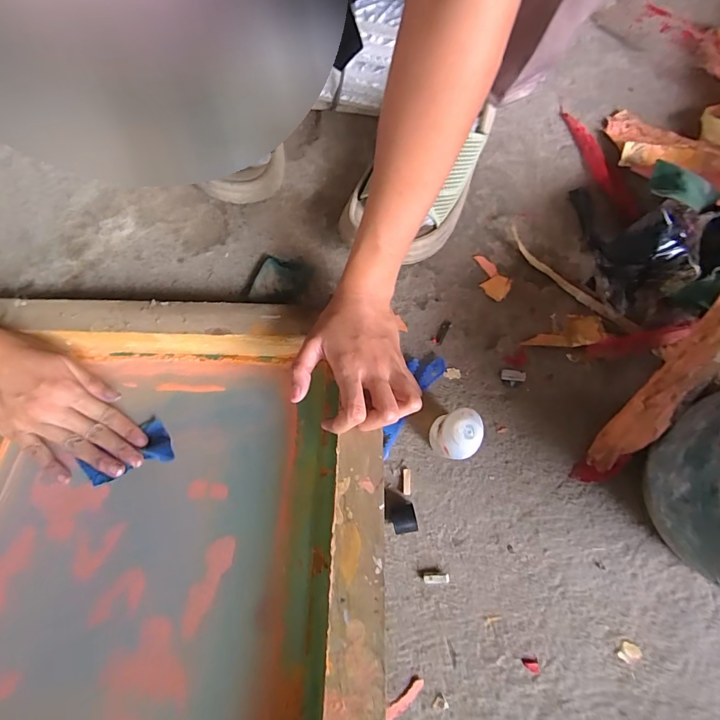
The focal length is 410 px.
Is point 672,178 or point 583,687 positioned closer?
point 583,687

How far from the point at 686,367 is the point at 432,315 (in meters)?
0.229

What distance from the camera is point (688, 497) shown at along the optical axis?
0.306 m

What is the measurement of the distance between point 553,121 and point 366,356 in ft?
1.190

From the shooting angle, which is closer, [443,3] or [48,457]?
[443,3]

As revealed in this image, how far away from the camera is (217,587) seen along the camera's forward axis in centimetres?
30.0

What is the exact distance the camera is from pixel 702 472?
0.949 feet

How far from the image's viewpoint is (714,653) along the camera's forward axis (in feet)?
1.164

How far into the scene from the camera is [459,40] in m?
0.210

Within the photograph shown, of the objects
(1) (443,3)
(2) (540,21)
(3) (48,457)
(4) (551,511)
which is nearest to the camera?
(1) (443,3)

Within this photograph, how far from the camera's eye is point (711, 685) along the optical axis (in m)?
0.348

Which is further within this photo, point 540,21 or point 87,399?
point 87,399

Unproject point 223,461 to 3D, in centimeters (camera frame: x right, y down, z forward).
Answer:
(-11.8, 8.7, 34.9)

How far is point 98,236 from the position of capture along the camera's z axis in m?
0.427

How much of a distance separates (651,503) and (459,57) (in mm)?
379

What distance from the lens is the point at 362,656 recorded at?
0.251 meters

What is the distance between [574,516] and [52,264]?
569 mm

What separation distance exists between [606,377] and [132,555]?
0.442 metres

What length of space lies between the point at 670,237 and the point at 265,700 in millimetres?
481

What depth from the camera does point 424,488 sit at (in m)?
0.384

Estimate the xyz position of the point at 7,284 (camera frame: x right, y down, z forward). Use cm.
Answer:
(-36.4, -7.7, 41.5)

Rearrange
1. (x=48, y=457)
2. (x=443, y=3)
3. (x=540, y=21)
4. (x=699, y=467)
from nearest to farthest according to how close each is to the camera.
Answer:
1. (x=443, y=3)
2. (x=540, y=21)
3. (x=699, y=467)
4. (x=48, y=457)

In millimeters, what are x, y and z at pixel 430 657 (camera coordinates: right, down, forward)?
(62, 260, 355)
